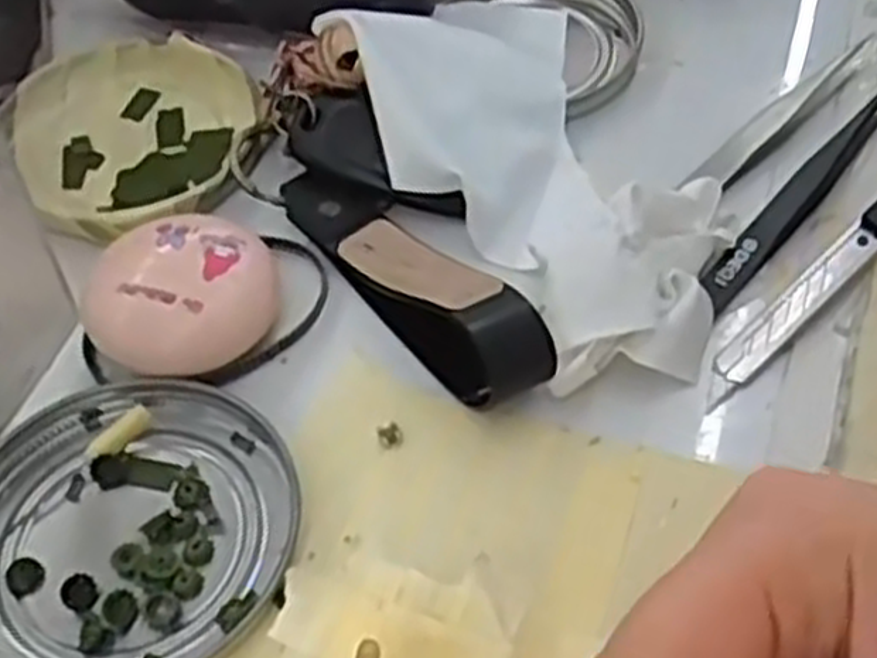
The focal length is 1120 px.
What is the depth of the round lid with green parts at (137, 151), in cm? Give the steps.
Endpoints: (11, 140), (264, 140)
Real span ≈ 7.8 cm
Span in pixels = 264 − 11 = 253 px
Distance = focal length × real span ÷ span in pixels = 1120 × 7.8 ÷ 253 = 34.5 cm
